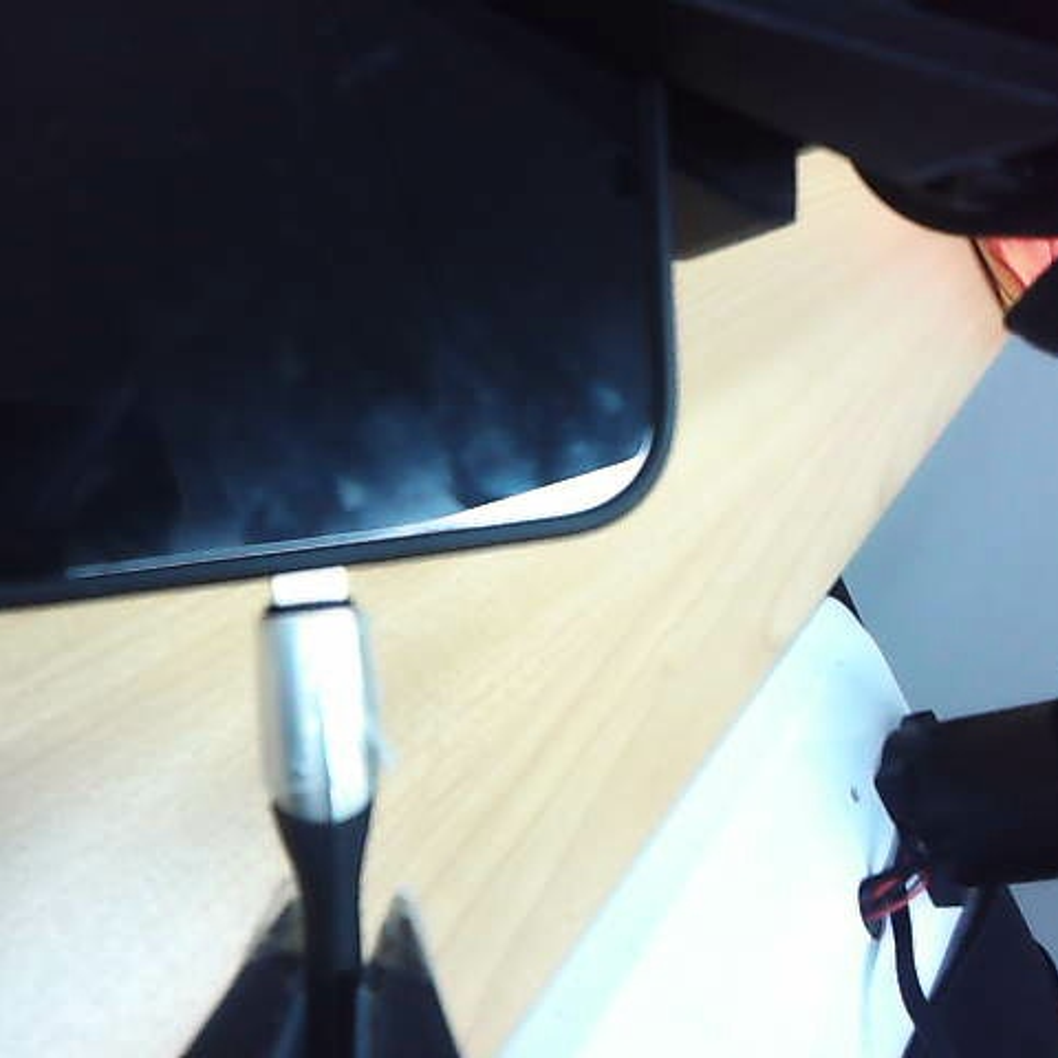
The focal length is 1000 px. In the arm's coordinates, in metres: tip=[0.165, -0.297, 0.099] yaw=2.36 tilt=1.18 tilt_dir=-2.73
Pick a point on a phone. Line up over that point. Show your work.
Phone: pixel (221, 287)
Spot straight below the gripper: (10, 989)
Error right in the image ≈ -0.035 m, ignoring height (the point only appears right of the landing spot because of the viewpoint)
Error up in the image ≈ 0.041 m
Image right, in the arm's axes = (cos(yaw), sin(yaw)) = (cos(2.36), sin(2.36)) = (-0.710, 0.704)
Image up, in the arm's axes = (-sin(yaw), cos(yaw)) = (-0.704, -0.710)
Move = error right × image right + error up × image up = -0.035 × (-0.710, 0.704) + 0.041 × (-0.704, -0.710) = (-0.004, -0.054) m
New position = tip + move = (0.165, -0.297) + (-0.004, -0.054) = (0.161, -0.351) m
Length of the move = √((-0.004)² + (-0.054)²) = 0.054 m
Lined up before the move (within 0.02 m)? 0.054 ≥ 0.02, so no
